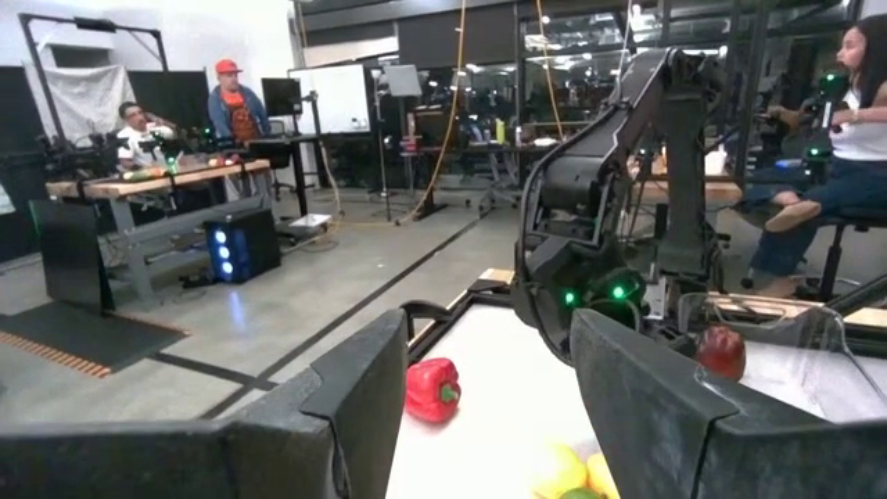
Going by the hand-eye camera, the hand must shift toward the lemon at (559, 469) down.
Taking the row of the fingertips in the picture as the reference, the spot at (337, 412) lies below it.
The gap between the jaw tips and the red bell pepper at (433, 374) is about 44 cm.
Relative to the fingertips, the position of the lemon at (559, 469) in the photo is lower.
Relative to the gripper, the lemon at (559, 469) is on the right.
